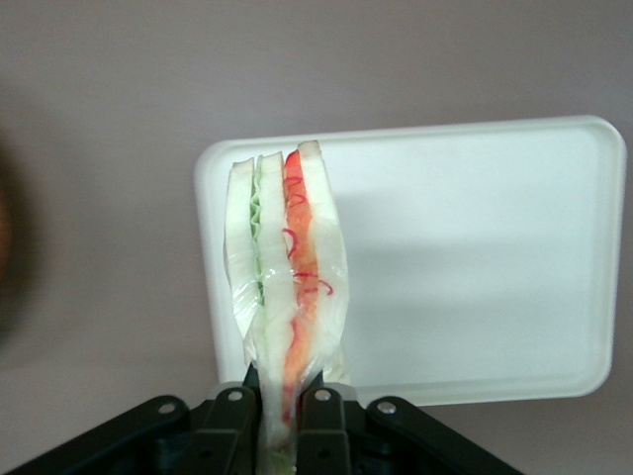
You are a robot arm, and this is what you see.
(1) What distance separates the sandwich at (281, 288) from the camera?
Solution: ~142 millimeters
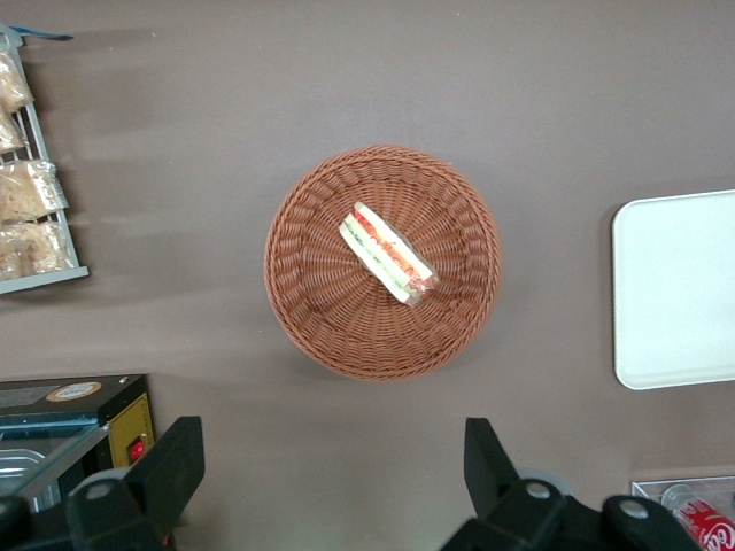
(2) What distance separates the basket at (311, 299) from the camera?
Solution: ~604 millimeters
